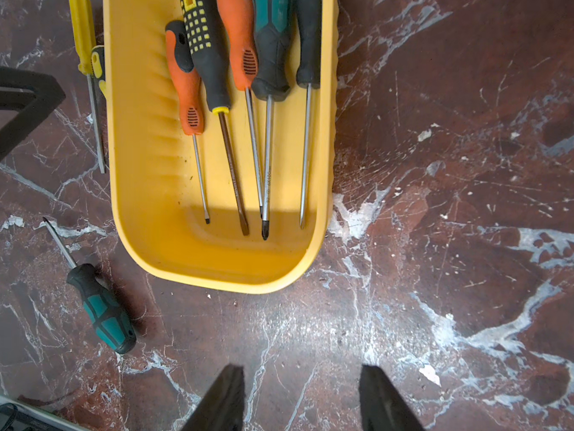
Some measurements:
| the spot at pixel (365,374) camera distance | 3.5 inches |
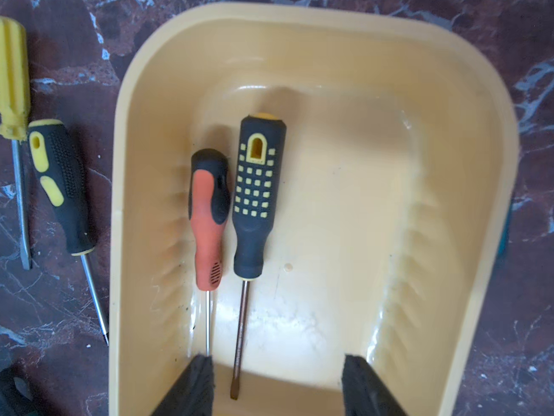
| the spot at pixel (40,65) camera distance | 7.5 inches |
